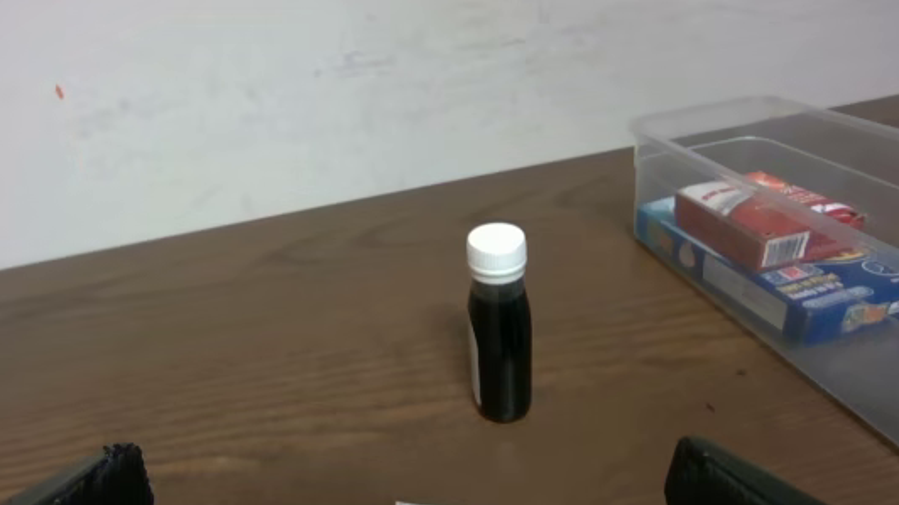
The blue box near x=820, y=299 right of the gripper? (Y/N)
Y
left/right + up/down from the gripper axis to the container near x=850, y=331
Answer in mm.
To line the gripper up with the container near x=850, y=331 in its own frame, it should move 236 mm to the right and 78 mm down.
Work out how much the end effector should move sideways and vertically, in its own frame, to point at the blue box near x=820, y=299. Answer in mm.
The in-plane displacement from the gripper axis to the blue box near x=820, y=299 amounts to 231 mm to the right and 70 mm down.
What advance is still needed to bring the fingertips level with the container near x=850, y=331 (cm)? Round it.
Still 17 cm.
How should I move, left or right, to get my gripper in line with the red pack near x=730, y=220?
Pretty sure it's right.
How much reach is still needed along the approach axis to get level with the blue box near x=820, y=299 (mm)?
About 188 mm.
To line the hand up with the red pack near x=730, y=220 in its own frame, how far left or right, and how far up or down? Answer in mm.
In the gripper frame, pointing the fingers straight at the red pack near x=730, y=220 calls for a shift of 219 mm to the right and 52 mm down.
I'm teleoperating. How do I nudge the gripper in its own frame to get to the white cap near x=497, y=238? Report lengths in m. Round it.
Move the gripper 0.05 m to the right, 0.03 m down and 0.19 m forward.
